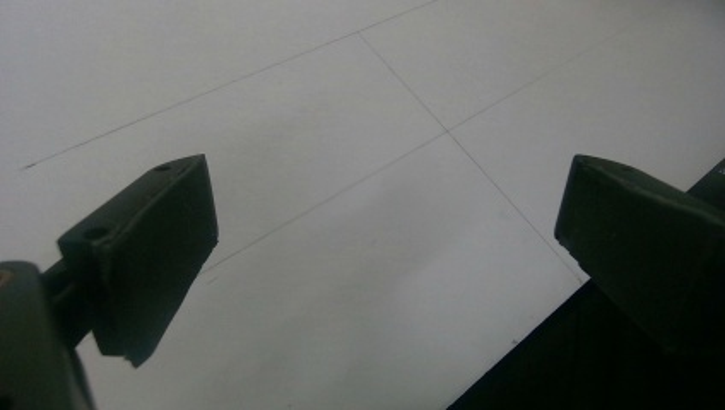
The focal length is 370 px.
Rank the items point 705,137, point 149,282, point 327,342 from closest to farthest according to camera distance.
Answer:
point 149,282, point 327,342, point 705,137

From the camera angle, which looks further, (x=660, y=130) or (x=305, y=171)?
(x=660, y=130)

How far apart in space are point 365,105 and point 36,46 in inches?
7.40

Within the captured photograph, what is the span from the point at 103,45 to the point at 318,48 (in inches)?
4.93

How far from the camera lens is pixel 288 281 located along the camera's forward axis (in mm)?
170

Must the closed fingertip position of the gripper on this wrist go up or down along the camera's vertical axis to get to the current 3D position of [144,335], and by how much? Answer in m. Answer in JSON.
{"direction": "down", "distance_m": 0.029}

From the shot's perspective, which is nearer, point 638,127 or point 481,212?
point 481,212

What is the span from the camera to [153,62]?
0.214 meters

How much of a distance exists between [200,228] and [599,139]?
0.237m

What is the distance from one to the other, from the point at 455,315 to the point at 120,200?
5.74 inches

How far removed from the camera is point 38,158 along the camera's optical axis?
180mm

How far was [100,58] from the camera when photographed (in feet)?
0.689

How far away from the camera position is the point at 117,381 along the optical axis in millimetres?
145

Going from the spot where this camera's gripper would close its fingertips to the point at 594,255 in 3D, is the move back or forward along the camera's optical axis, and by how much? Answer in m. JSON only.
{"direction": "back", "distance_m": 0.028}

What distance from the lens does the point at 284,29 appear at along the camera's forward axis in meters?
0.237

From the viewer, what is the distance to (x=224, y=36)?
22.9cm

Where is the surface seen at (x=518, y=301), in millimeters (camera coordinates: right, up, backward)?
(76, -47, -179)

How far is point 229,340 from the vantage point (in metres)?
0.156

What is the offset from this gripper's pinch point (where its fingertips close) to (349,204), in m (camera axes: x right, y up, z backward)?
(-0.011, -0.004, -0.082)

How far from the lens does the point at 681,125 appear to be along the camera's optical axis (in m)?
0.241

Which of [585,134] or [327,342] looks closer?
[327,342]

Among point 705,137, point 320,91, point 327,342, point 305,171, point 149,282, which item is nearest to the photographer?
point 149,282

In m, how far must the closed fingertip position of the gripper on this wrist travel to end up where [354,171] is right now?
0.092

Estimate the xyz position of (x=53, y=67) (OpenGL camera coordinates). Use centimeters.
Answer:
(-17.1, 7.6, -20.4)

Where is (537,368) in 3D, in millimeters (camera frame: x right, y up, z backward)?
(79, -73, -166)

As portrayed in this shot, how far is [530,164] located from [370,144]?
9.4 centimetres

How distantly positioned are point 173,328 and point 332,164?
0.350 feet
